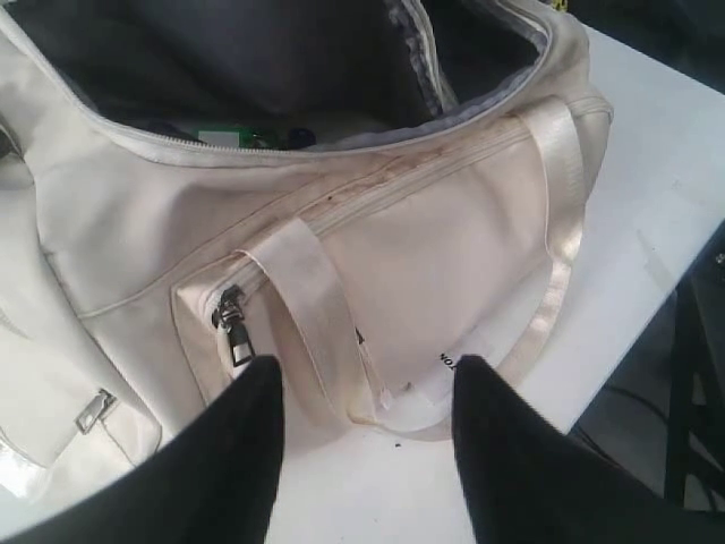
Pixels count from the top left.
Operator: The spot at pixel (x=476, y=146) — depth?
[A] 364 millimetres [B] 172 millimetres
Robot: [A]
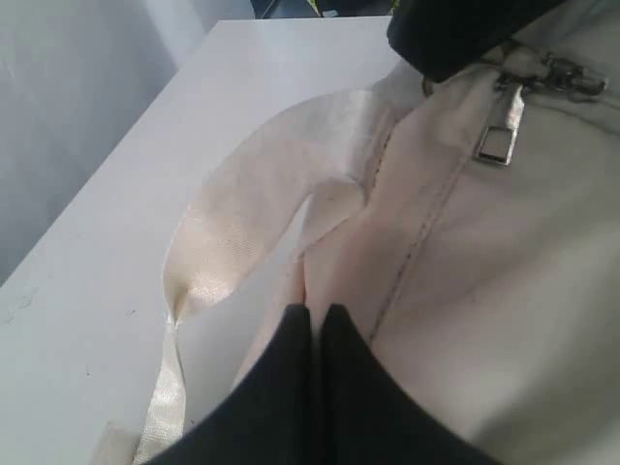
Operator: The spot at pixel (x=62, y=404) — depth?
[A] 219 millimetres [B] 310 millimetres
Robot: [B]
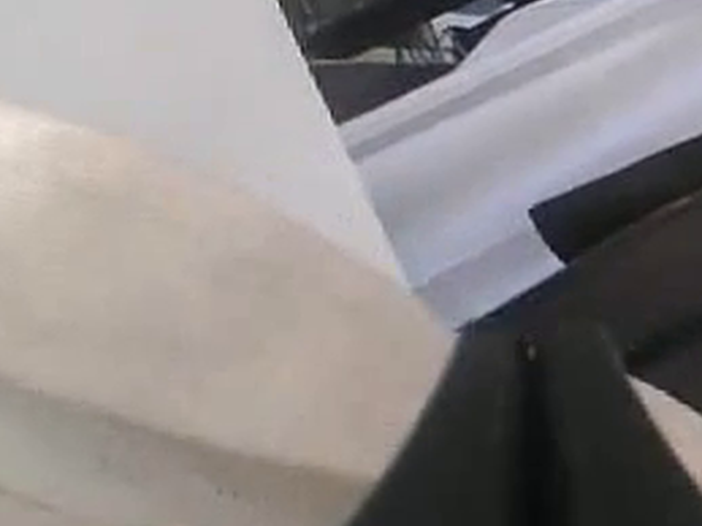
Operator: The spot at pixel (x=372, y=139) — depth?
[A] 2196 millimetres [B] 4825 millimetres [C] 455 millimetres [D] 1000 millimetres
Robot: [A]
